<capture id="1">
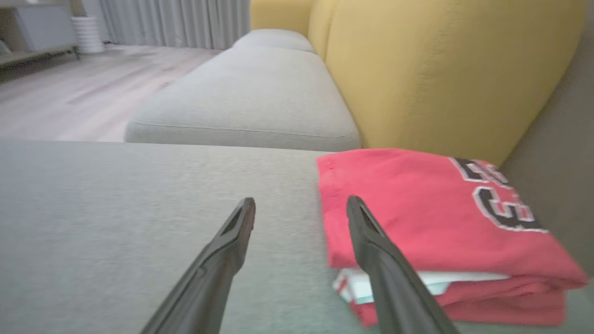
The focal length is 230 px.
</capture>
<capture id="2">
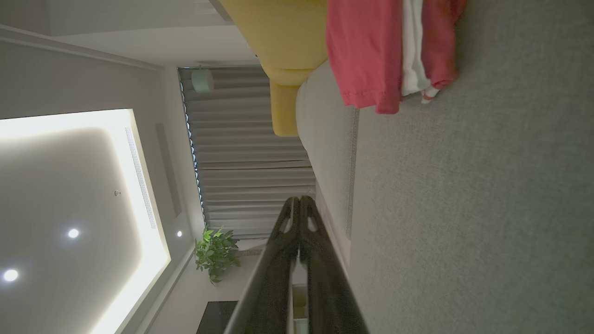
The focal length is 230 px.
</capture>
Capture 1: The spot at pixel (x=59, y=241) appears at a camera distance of 0.182 m.
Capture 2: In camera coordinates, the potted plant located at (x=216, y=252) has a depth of 3.372 m.
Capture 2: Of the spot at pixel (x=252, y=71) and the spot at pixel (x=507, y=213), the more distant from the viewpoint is the spot at pixel (x=252, y=71).
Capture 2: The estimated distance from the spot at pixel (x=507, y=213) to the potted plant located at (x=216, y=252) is 3.644 m.
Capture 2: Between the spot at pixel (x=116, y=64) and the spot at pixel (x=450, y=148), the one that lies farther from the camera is the spot at pixel (x=116, y=64).
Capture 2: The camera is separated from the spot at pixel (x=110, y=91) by 2.401 m.
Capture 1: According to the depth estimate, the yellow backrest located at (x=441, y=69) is 0.400 m from the camera.
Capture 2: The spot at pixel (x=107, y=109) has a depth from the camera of 2.352 m.
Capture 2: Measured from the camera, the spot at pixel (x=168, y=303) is 2.956 m away.
